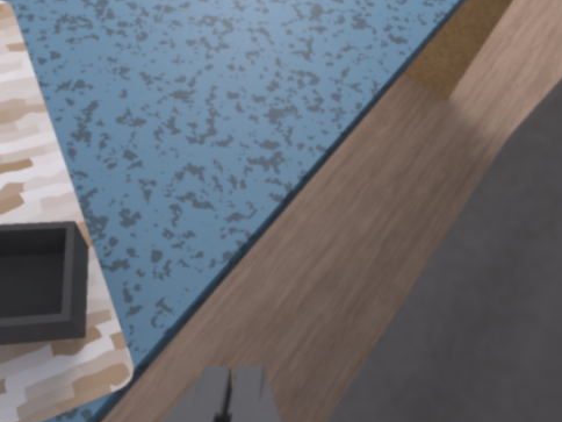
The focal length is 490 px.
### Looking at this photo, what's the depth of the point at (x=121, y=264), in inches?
15.3in

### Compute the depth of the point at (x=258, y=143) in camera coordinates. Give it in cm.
46.3cm

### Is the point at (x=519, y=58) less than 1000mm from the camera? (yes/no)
No

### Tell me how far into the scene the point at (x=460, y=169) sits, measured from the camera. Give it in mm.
1613mm

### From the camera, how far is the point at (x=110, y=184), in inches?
16.6in

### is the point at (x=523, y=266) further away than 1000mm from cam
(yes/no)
No

